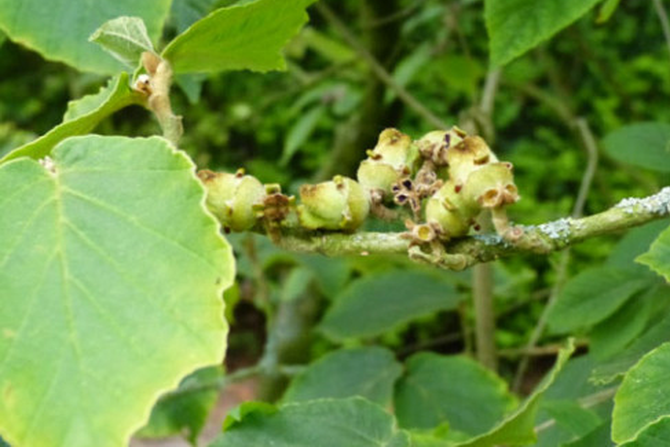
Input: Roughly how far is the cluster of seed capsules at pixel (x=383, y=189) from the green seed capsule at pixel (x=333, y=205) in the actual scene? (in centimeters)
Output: Approximately 1.3 cm
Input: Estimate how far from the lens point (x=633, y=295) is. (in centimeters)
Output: Approximately 41.7 cm
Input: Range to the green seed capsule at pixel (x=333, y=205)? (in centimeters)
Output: Approximately 26.3 cm
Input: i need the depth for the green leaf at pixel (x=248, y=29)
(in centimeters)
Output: Approximately 28.8 cm
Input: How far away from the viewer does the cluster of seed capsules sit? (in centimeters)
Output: Approximately 27.3 cm
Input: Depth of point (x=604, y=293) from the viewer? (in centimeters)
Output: Approximately 42.2 cm
